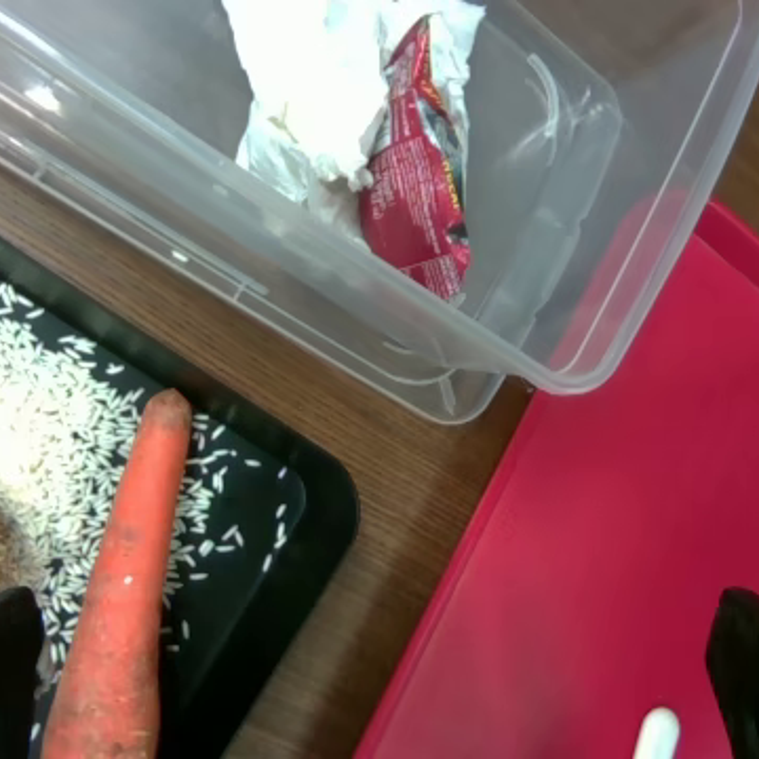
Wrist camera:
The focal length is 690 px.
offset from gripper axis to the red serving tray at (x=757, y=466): 20cm to the right, 13cm down.
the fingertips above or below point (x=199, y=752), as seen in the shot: Above.
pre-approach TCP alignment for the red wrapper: 1cm to the right, 2cm up.
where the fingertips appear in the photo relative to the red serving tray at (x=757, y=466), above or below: Below.
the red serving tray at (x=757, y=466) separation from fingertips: 34cm.
